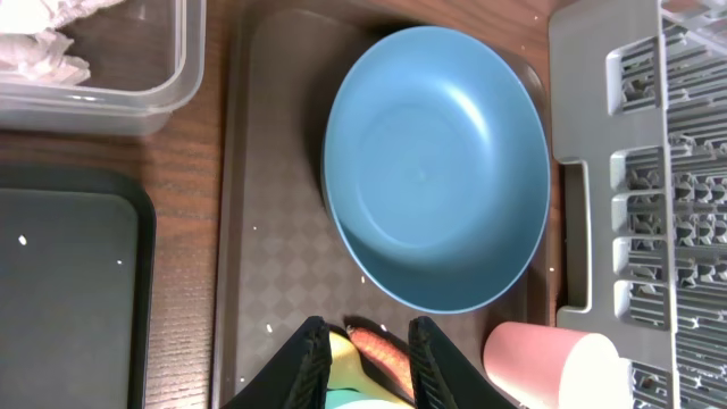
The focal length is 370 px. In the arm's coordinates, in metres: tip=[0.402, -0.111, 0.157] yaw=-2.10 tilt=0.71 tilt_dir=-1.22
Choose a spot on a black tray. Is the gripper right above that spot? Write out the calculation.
Black tray: at (76, 211)
Going straight down, the gripper lands at: (241, 272)
Gap right in the image: about -0.087 m
Gap up in the image: about 0.036 m
Image right, in the arm's axes = (cos(yaw), sin(yaw)) = (cos(-2.10), sin(-2.10)) = (-0.505, -0.863)
Image up, in the arm's axes = (-sin(yaw), cos(yaw)) = (0.863, -0.505)
Move = gap right * image right + gap up * image up = -0.087 * (-0.505, -0.863) + 0.036 * (0.863, -0.505) = (0.075, 0.057) m
Goal = tip + move = (0.402, -0.111) + (0.075, 0.057) = (0.477, -0.054) m
Distance to move = sqrt(0.075^2 + 0.057^2) = 0.094 m
Lined up (within 0.02 m)? 0.094 >= 0.02, so no
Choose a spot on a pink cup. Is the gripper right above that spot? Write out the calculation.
Pink cup: at (557, 367)
Going straight down, the gripper lands at: (241, 272)
Gap right in the image: about 0.202 m
Gap up in the image: about -0.066 m
Image right, in the arm's axes = (cos(yaw), sin(yaw)) = (cos(-2.10), sin(-2.10)) = (-0.505, -0.863)
Image up, in the arm's axes = (-sin(yaw), cos(yaw)) = (0.863, -0.505)
Move = gap right * image right + gap up * image up = 0.202 * (-0.505, -0.863) + (-0.066) * (0.863, -0.505) = (-0.159, -0.141) m
Goal = tip + move = (0.402, -0.111) + (-0.159, -0.141) = (0.243, -0.252) m
Distance to move = sqrt((-0.159)^2 + (-0.141)^2) = 0.213 m
Lined up (within 0.02 m)? 0.213 >= 0.02, so no
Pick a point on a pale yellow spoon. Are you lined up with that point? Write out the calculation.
Pale yellow spoon: at (349, 378)
Going straight down, the gripper lands at: (241, 272)
Gap right in the image: about 0.076 m
Gap up in the image: about -0.077 m
Image right, in the arm's axes = (cos(yaw), sin(yaw)) = (cos(-2.10), sin(-2.10)) = (-0.505, -0.863)
Image up, in the arm's axes = (-sin(yaw), cos(yaw)) = (0.863, -0.505)
Move = gap right * image right + gap up * image up = 0.076 * (-0.505, -0.863) + (-0.077) * (0.863, -0.505) = (-0.105, -0.027) m
Goal = tip + move = (0.402, -0.111) + (-0.105, -0.027) = (0.297, -0.138) m
Distance to move = sqrt((-0.105)^2 + (-0.027)^2) = 0.108 m
Lined up (within 0.02 m)? 0.108 >= 0.02, so no
